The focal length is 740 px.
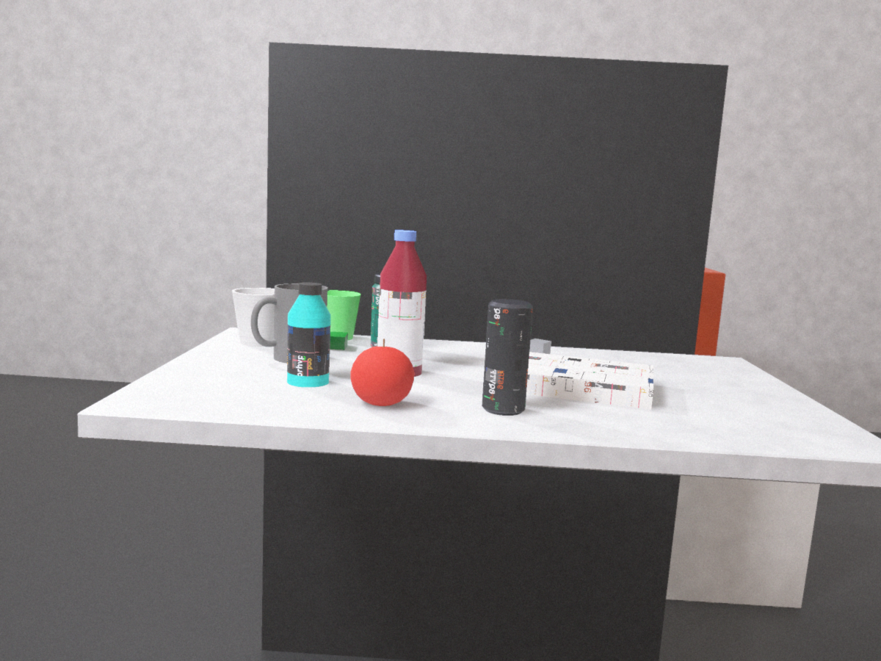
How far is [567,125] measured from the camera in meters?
1.536

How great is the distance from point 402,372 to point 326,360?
146 mm

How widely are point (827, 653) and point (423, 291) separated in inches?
61.94

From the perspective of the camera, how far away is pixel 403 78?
153.0 cm

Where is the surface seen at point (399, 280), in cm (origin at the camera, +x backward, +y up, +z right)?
(-101.9, 6.8, -5.7)

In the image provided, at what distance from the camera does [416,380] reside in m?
1.035

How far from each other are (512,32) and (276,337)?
2.965 m

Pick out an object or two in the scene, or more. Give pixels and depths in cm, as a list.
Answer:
- block [338, 340]: 119.9 cm
- cup [245, 312]: 117.6 cm

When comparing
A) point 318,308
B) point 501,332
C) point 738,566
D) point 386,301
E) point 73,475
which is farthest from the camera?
point 73,475

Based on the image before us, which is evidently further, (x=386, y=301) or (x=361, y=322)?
(x=361, y=322)

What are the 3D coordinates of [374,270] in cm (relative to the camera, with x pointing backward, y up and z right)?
(-160.2, 12.9, -14.3)

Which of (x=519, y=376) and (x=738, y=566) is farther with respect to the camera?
(x=738, y=566)

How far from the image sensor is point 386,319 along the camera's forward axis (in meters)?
1.035

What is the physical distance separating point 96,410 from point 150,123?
335.5 cm

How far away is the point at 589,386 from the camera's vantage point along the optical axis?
0.967 meters

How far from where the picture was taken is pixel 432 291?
160.6cm

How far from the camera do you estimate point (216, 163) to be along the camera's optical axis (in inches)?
149.58

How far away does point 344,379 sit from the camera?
101.8 cm
